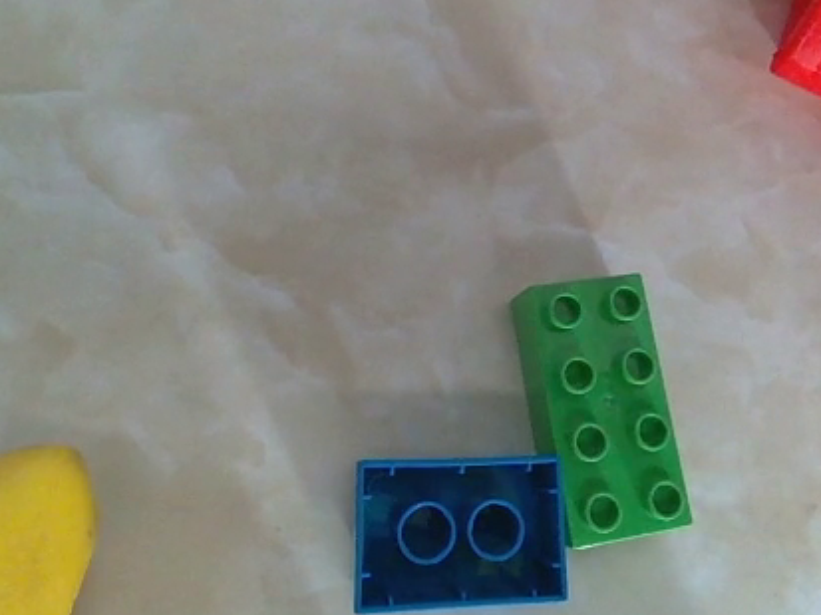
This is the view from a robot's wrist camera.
Operator: Reading the picture like a line of English text, which of the long green eight-stud brick @ (601, 410) or the small blue brick @ (460, 532) would you reach first?
Robot: The small blue brick.
Operator: If the small blue brick @ (460, 532) were in the middle of the frame, which direction, left or right, would the camera turn to put the long green eight-stud brick @ (601, 410) there instead?
Robot: Right.
